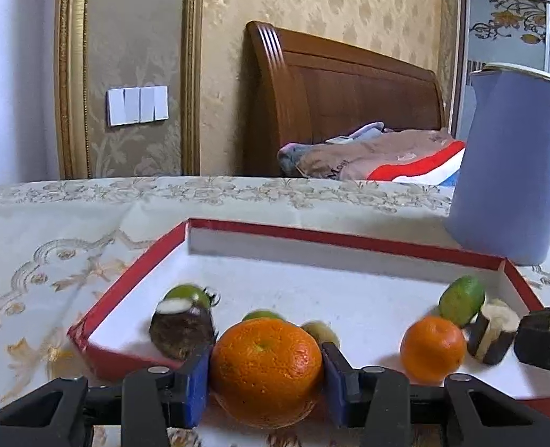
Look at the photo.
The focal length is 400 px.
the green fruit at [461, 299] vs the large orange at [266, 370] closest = The large orange.
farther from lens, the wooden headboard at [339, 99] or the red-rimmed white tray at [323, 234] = The wooden headboard.
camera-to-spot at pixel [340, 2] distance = 1527mm.
